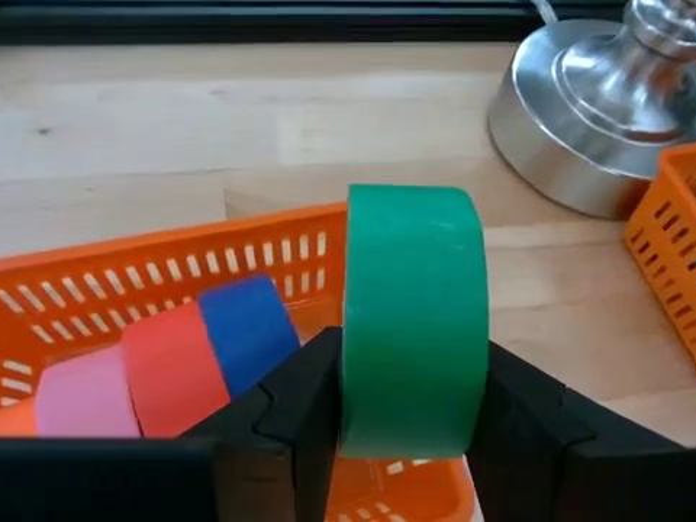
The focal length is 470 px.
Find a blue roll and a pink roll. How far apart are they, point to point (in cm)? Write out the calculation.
Blue roll: at (251, 331), depth ≈ 14.0 cm
Pink roll: at (83, 408), depth ≈ 13.0 cm
Difference in the image plane ≈ 5.0 cm
Depth difference = 14.0 - 13.0 = 1.0 cm
Straight-line distance = √(difference in the image plane² + depth difference²) = √(5.0² + 1.0²) = 5.1 cm
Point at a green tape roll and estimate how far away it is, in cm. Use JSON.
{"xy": [415, 299], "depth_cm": 8.2}
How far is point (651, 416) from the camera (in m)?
0.21
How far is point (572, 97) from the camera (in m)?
0.25
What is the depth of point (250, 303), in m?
0.15
